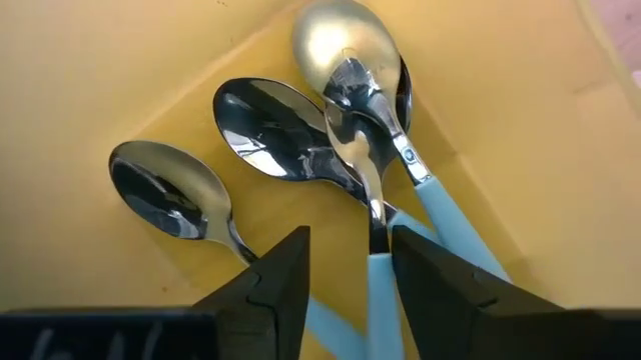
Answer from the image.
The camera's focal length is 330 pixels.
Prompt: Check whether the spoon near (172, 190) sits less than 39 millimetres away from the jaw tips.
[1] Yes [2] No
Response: [2] No

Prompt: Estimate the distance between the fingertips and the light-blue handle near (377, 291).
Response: 2.0 centimetres

